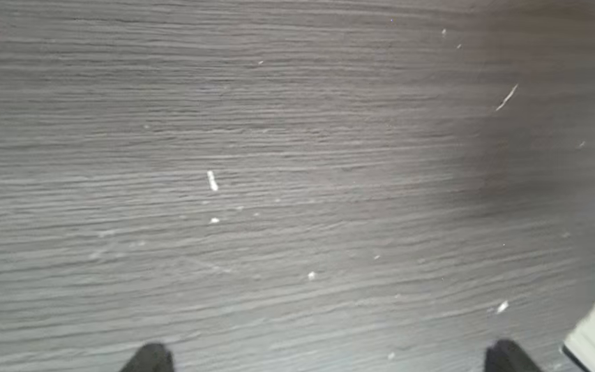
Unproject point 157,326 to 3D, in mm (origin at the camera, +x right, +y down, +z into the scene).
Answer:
(-62, 57, 228)

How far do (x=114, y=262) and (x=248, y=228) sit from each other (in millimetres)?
61

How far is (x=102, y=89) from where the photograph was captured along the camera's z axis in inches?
8.87

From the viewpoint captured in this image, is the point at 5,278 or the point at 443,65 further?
the point at 443,65

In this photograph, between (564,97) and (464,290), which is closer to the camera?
(464,290)

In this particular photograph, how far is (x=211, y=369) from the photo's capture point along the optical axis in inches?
9.12

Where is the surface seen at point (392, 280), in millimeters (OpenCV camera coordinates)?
(51, 44, 254)

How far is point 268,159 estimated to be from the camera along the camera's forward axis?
0.241 metres

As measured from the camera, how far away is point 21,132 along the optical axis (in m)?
0.217

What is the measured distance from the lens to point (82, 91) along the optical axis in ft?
0.733

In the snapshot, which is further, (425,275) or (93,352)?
(425,275)

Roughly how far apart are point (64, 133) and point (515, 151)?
0.249m

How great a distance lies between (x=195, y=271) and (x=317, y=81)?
0.108m

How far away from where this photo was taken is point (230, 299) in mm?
234

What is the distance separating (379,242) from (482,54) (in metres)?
0.130

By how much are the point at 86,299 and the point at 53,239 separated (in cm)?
2.8

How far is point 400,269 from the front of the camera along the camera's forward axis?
255mm

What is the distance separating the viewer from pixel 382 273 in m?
0.252

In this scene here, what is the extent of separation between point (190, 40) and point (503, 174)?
194 millimetres

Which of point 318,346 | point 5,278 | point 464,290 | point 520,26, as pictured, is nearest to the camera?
point 5,278

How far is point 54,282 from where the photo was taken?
8.63 inches

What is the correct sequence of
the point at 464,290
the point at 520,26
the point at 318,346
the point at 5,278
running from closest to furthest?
1. the point at 5,278
2. the point at 318,346
3. the point at 464,290
4. the point at 520,26

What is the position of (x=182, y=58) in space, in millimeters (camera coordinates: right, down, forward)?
(-57, -61, 234)
